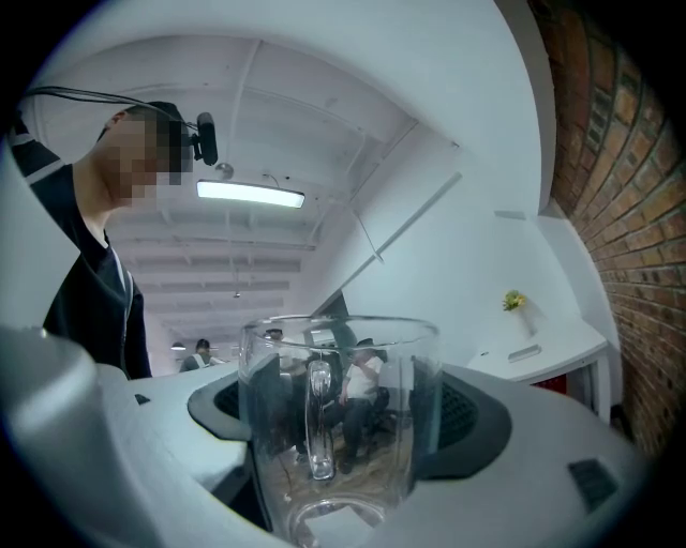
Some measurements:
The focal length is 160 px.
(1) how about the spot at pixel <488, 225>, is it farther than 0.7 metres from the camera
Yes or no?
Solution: yes
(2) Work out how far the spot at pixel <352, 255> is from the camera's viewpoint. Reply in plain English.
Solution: The distance between the camera and the spot at pixel <352, 255> comes out to 2.38 metres.
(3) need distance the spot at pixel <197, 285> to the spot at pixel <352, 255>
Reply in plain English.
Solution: A straight line from the spot at pixel <197, 285> to the spot at pixel <352, 255> would be 4.47 metres long.
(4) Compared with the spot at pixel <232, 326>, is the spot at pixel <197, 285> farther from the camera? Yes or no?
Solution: no
